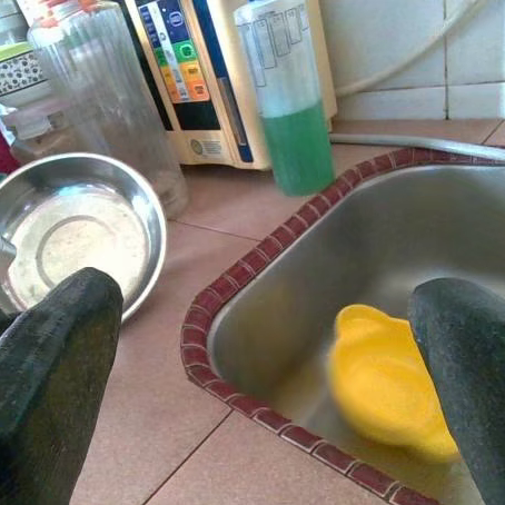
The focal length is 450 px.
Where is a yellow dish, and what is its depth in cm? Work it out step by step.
Pixel: (387, 385)
Opposite edges: (349, 306), (407, 450)
Size in pixels = sqrt((407 - 349)^2 + (450 - 306)^2) = 155 px
True size ≈ 12.8 cm
Depth = focal length * true size / size in pixels = 450 * 12.8 / 155 = 37.2 cm
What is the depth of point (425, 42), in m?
0.450
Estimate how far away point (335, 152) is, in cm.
49.5
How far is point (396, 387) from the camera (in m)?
0.360
